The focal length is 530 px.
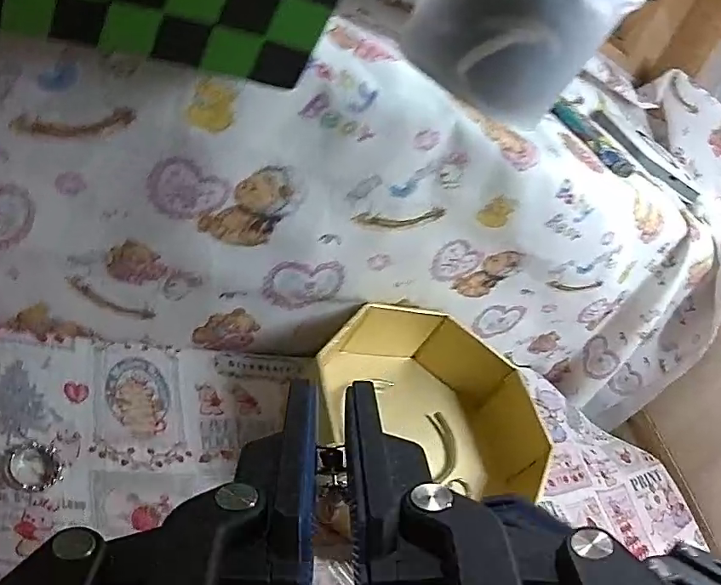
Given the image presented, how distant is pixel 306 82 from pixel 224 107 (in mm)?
27

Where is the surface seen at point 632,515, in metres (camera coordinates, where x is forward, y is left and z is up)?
(0.312, -0.195, -0.160)

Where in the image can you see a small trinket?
(329, 462)

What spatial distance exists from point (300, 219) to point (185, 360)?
86mm

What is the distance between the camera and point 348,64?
0.547 ft

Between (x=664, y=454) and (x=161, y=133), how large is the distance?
45.8 cm

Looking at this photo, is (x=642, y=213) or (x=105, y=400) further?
(x=642, y=213)

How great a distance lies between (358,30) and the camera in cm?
20.2

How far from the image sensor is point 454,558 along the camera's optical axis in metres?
0.07

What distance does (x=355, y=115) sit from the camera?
0.549 ft

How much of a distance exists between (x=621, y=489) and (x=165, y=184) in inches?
13.88

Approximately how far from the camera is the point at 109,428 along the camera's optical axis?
0.613 ft

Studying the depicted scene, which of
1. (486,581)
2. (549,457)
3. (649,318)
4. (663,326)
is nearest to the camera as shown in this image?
(486,581)

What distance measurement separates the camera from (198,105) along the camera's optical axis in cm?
14.6

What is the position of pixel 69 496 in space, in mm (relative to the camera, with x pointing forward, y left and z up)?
(159, 104, -77)

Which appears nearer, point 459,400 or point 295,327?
point 295,327

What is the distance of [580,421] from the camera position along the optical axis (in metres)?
0.36

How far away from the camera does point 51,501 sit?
0.505ft
